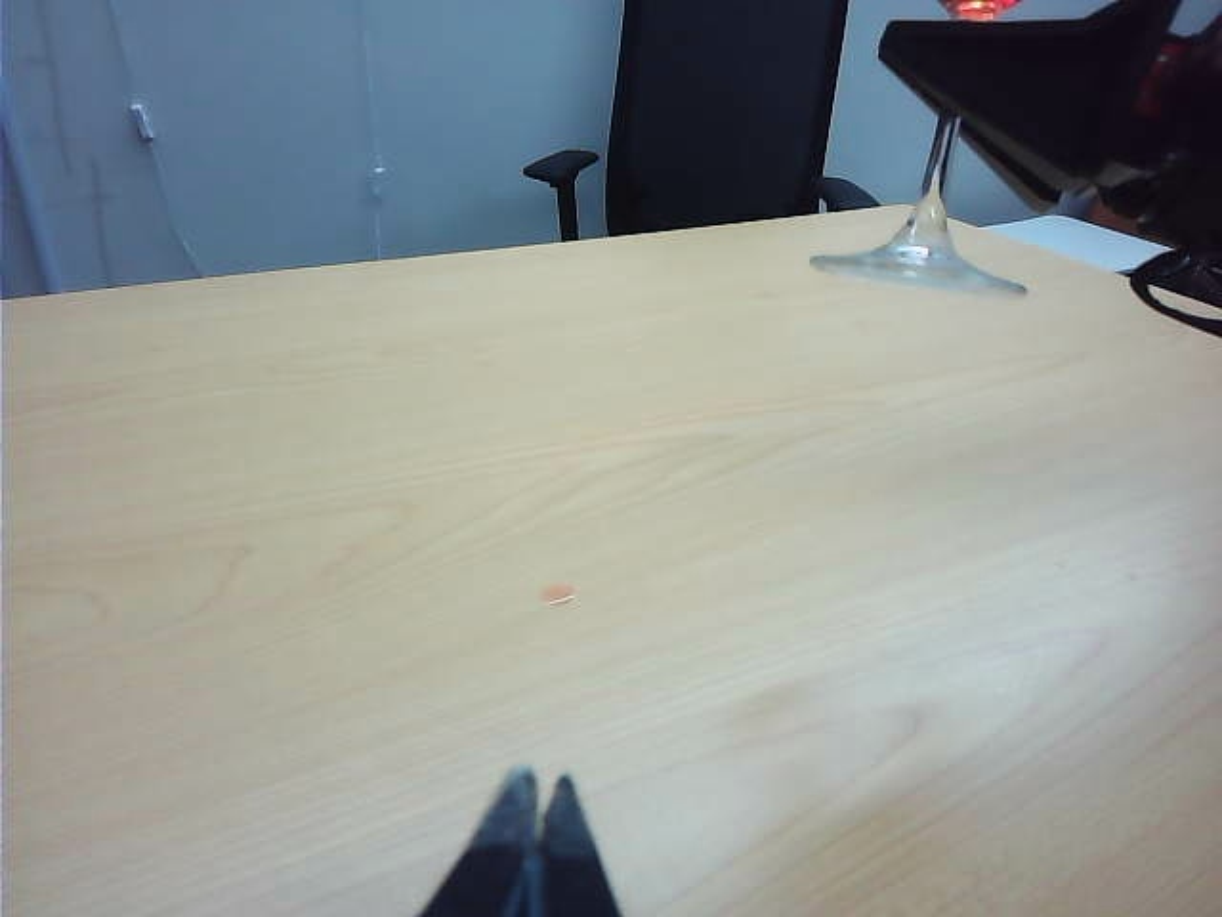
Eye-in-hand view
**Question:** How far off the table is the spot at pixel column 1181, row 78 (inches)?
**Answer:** Its height is 8.2 in.

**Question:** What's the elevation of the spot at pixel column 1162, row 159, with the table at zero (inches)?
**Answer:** Its height is 7.3 in.

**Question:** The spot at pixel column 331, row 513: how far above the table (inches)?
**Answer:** It's 0.0 in up.

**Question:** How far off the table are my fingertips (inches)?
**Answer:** The drop is 5.9 in.

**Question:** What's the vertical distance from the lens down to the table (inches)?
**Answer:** It's 9.1 in up.

